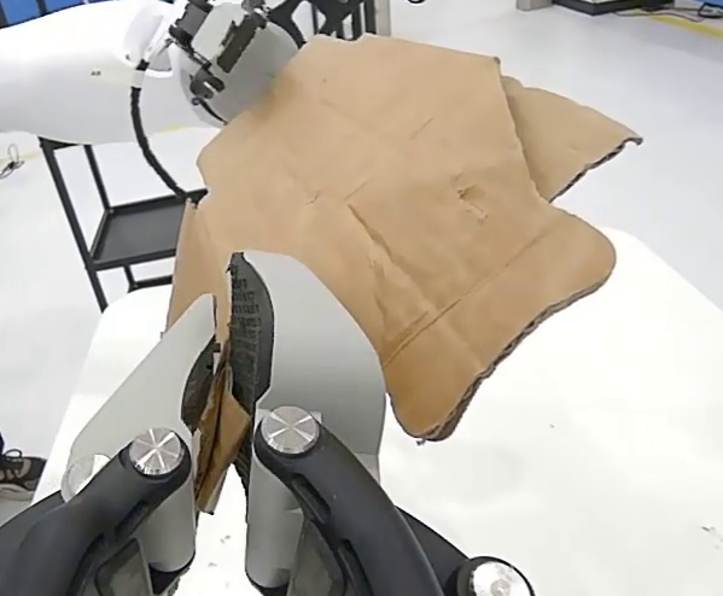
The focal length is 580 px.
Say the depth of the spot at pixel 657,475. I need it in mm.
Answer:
I'd estimate 423 millimeters.
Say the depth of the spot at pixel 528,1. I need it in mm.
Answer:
I'd estimate 4633 millimeters.
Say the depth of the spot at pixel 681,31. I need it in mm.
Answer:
I'd estimate 3836 millimeters.
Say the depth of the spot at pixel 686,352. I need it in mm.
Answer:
I'd estimate 523 millimeters.
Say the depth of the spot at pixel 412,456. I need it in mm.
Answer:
I'd estimate 443 millimeters.
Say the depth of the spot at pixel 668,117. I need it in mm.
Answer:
I'd estimate 2747 millimeters.
